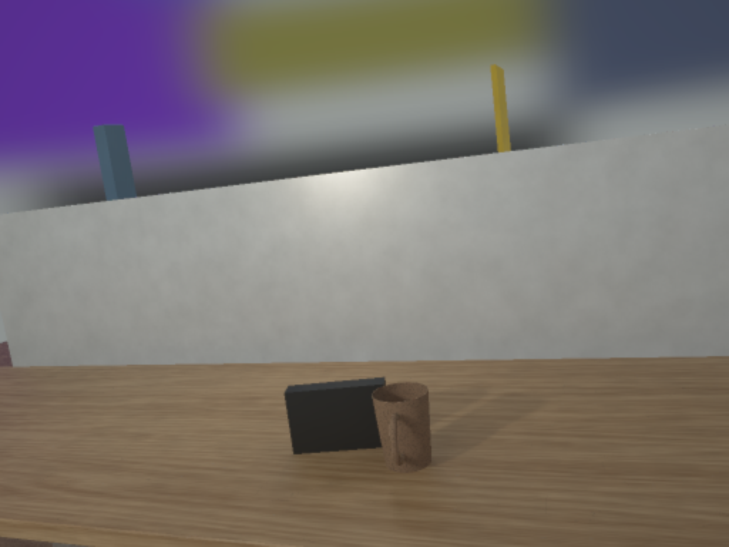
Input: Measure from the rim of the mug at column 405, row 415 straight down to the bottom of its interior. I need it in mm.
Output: 105
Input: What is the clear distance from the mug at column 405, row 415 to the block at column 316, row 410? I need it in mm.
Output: 21
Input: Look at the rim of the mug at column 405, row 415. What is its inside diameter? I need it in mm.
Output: 79
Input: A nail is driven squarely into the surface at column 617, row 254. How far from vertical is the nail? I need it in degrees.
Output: 90
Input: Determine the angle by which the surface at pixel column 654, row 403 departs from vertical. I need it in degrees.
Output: 90
